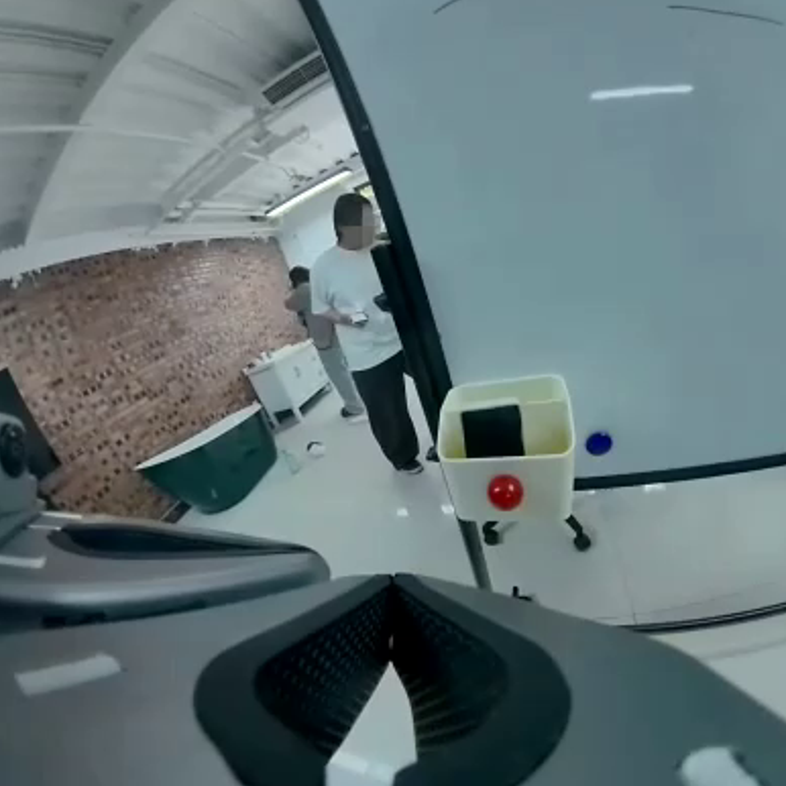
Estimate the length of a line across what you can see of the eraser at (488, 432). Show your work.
Physical size ≈ 5.5 cm
Edges: (465, 436), (522, 428)
Size in the image = sqrt((522 - 465)^2 + (436 - 428)^2) = 58 px
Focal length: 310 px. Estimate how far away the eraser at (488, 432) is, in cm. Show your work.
Distance = focal length * physical size / size in the image = 310 * 5.5 / 58 = 29.4 cm
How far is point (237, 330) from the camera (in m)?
3.27
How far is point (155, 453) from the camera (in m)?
2.38
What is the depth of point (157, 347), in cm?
244.4
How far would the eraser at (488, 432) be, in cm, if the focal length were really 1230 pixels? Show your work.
Distance = focal length * physical size / size in the image = 1230 * 5.5 / 58 = 116.6 cm
